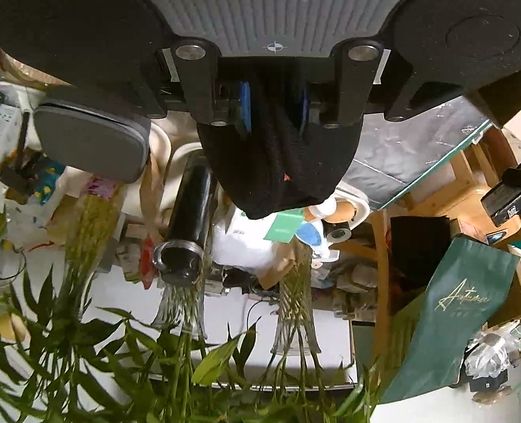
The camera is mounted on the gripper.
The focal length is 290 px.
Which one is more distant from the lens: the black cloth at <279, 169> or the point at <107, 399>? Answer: The point at <107, 399>.
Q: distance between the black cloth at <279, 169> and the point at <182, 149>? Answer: 16 in.
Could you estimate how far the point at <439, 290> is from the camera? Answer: 26 in.
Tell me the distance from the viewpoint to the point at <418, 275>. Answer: 30 in.
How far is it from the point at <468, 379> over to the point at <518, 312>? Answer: 16 in.
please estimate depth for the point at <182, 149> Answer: 20 in.
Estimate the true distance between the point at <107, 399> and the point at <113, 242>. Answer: 19 in.
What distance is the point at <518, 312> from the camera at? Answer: 27 in.
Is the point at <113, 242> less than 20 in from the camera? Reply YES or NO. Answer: NO.
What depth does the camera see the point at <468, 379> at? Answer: 34 in.
